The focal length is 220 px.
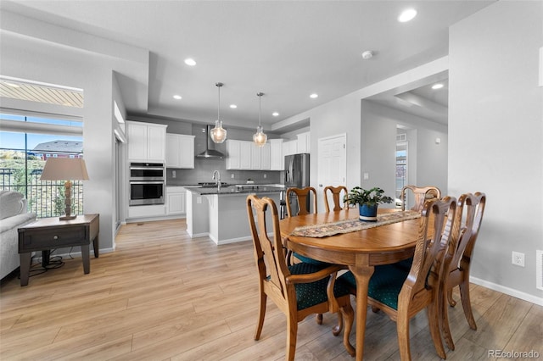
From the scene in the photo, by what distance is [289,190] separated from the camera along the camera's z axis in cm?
247

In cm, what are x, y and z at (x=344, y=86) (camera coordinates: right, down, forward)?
(138, -176, 414)

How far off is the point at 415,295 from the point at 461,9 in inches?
112

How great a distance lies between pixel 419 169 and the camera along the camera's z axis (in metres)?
5.99

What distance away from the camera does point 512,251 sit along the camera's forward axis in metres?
2.10

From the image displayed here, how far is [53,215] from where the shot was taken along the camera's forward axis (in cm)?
354

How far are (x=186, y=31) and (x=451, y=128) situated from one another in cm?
325

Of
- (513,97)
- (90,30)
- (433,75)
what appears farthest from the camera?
(433,75)

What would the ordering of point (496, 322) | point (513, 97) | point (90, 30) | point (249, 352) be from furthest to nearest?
1. point (90, 30)
2. point (513, 97)
3. point (496, 322)
4. point (249, 352)

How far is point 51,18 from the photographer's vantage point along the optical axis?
235cm

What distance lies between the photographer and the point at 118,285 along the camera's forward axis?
2.29 m

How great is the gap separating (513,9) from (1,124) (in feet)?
19.7

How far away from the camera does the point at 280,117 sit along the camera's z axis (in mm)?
6375

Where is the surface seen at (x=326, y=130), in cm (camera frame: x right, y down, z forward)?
(125, -113, 501)

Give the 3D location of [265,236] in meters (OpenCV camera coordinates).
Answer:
(-0.04, 0.33, 1.30)

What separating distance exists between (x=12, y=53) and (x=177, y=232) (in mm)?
3307

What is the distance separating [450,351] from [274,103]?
4.89 metres

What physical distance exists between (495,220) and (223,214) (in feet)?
11.1

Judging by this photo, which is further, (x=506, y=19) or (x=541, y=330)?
(x=506, y=19)

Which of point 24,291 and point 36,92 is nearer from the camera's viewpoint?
point 24,291

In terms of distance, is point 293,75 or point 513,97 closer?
point 513,97

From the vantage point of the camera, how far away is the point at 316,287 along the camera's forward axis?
1.35 meters

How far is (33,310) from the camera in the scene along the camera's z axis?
72.5 inches
